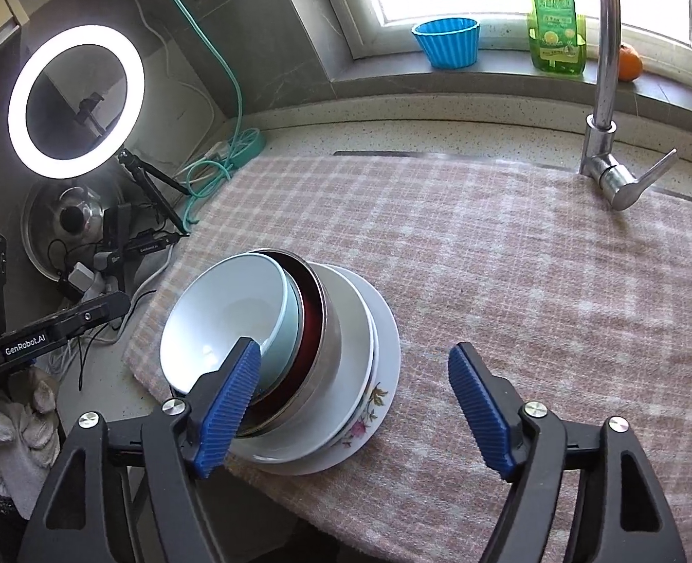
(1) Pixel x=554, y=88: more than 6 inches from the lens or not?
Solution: Yes
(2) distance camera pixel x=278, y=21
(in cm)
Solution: 41 centimeters, roughly.
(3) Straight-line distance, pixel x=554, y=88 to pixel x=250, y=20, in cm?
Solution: They're about 53 centimeters apart.
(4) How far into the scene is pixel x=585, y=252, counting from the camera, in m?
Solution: Looks like 0.24 meters.
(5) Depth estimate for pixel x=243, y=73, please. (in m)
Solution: It's about 0.55 meters away.
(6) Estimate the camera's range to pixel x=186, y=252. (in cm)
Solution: Roughly 47 centimeters.
